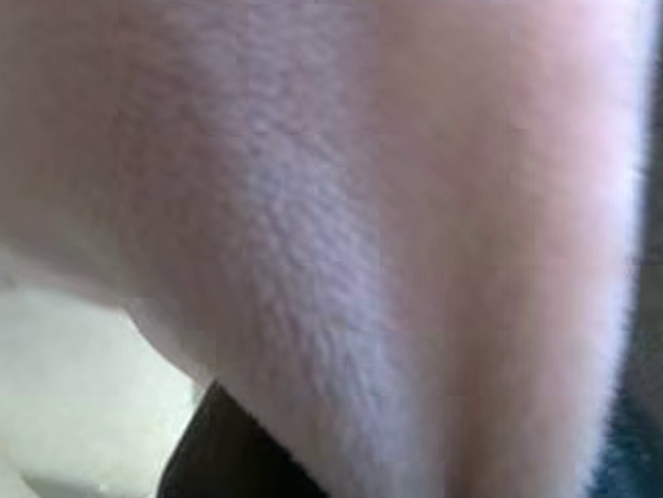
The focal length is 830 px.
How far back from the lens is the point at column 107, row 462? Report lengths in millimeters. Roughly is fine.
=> Approximately 687 mm.
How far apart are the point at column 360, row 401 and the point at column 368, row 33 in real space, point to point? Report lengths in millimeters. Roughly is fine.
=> Approximately 25 mm.
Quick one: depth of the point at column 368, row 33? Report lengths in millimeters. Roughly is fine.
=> Approximately 56 mm.
